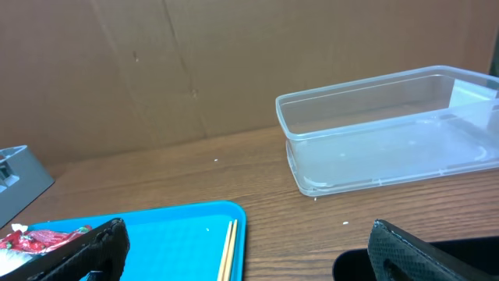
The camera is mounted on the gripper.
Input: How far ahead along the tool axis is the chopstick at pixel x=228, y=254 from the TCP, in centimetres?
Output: 14.7 centimetres
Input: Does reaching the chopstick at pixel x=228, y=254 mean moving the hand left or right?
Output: Left
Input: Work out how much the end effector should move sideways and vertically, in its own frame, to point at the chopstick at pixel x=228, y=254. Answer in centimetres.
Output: 2.4 centimetres left and 18.2 centimetres down
